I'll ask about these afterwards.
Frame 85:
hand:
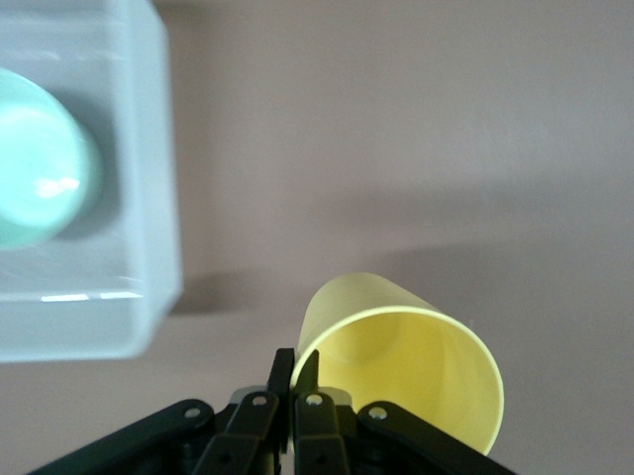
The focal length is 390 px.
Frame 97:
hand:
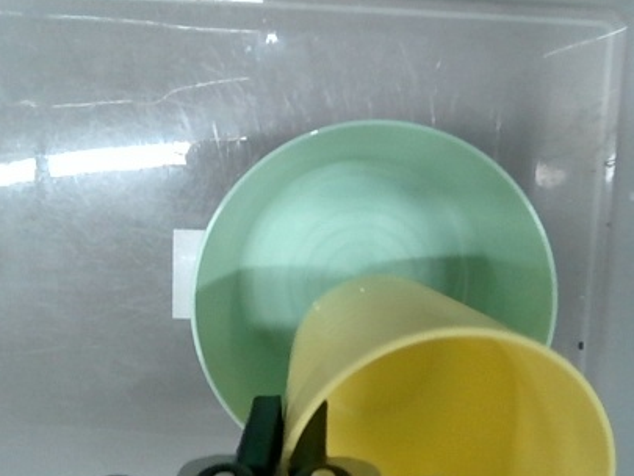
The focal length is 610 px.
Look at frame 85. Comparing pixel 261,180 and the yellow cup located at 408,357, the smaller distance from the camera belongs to the yellow cup located at 408,357.
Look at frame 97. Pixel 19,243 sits twenty-four centimetres from the camera.
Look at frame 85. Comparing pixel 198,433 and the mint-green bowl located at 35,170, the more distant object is the mint-green bowl located at 35,170.
